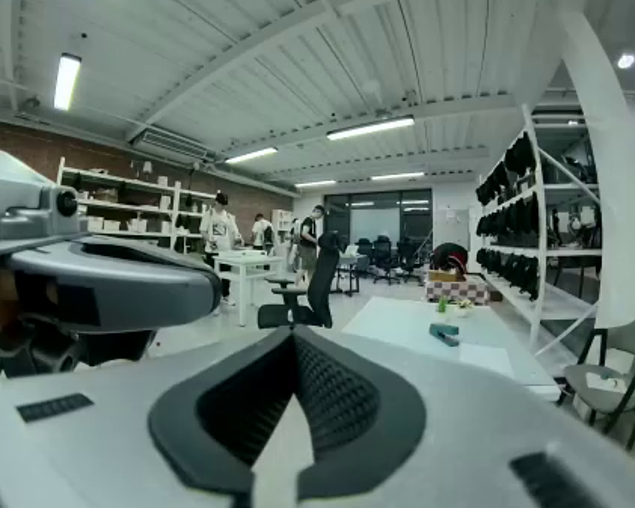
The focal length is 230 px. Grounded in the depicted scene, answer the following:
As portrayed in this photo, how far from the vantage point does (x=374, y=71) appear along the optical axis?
2008 millimetres

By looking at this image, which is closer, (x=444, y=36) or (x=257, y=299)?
(x=444, y=36)

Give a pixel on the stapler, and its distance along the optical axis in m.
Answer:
(447,335), 0.740 m

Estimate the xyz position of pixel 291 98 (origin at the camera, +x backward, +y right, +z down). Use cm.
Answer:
(-256.1, -30.6, -206.0)

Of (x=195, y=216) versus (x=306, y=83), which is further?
(x=195, y=216)

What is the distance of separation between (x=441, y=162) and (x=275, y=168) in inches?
152.33

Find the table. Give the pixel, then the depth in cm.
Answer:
[409, 332], 83.9 cm

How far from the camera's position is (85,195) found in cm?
224.7

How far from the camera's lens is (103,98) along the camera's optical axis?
6.114ft

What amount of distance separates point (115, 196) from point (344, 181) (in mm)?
4722

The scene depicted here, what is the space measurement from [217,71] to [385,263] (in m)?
5.101

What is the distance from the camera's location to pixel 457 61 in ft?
5.487

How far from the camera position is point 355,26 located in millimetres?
1383

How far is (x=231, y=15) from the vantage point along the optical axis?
116.7 centimetres

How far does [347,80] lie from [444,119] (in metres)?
1.809

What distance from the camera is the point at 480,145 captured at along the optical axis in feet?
12.246

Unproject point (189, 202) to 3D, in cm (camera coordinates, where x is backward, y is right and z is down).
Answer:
(-388.4, -248.3, -94.0)

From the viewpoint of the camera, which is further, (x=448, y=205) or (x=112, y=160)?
(x=448, y=205)

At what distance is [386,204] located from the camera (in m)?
5.224
